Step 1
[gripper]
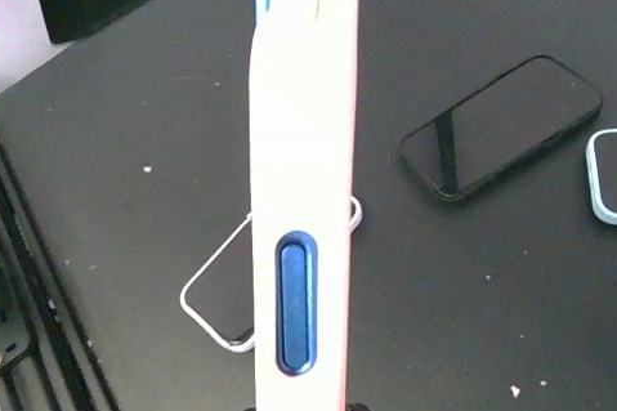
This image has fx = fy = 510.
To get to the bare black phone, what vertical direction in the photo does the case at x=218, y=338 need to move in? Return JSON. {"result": "up"}
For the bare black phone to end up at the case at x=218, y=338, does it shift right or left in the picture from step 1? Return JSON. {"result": "left"}
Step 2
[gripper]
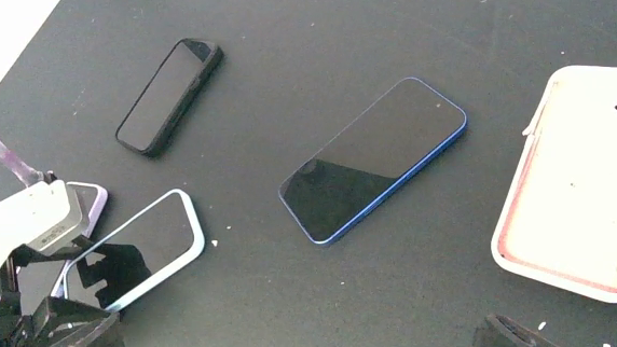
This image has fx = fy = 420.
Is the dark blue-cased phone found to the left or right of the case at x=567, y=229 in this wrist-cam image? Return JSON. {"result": "left"}
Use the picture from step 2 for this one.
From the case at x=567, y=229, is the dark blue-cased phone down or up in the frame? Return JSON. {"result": "up"}
